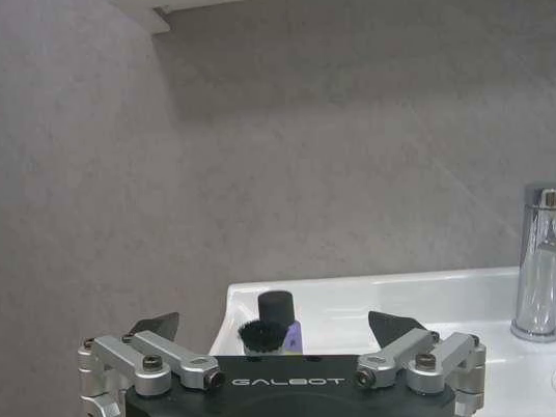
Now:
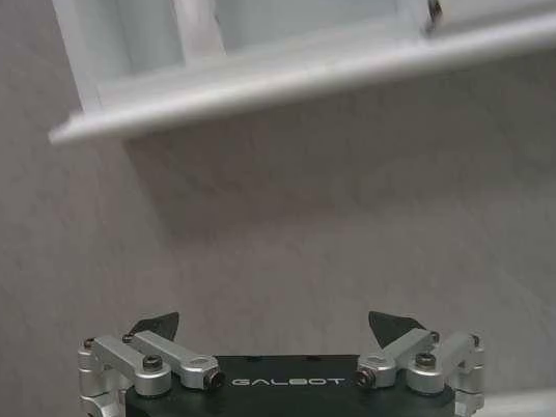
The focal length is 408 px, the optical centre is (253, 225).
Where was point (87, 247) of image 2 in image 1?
[109, 122]
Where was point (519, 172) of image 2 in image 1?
[456, 85]
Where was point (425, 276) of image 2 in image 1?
[380, 166]
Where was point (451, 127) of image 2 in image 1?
[407, 44]
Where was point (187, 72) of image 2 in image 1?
out of view
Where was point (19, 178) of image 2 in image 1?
[60, 60]
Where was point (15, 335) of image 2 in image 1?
[34, 198]
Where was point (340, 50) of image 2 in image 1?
out of view
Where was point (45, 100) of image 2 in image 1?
out of view
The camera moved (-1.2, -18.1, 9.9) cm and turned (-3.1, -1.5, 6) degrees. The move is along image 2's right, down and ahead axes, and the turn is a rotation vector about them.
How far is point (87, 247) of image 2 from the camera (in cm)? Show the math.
Match in image 1: (109, 122)
Lens distortion: small
Corrected for the turn = (109, 122) rotated by (3.1, 1.5, -6) degrees = (108, 115)
Shift in y = 115 − 247 = -132 px
Pixels from centre = 115 − 225 = -110 px
Depth = (focal length × move down − pixels from centre × move ahead) / shift = (408 × (-18.1) − (-110) × 9.9) / (-132) = (-7384.8 − (-1089)) / (-132) = -6295.8 / (-132) = 47.7 cm
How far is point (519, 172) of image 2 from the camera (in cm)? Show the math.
Match in image 1: (456, 85)
Lens distortion: small
Corrected for the turn = (456, 85) rotated by (3.1, 1.5, -6) degrees = (457, 36)
Shift in y = 36 − 172 = -136 px
Pixels from centre = 36 − 225 = -189 px
Depth = (focal length × move down − pixels from centre × move ahead) / shift = (408 × (-18.1) − (-189) × 9.9) / (-136) = (-7384.8 − (-1871.1)) / (-136) = -5513.7 / (-136) = 40.5 cm
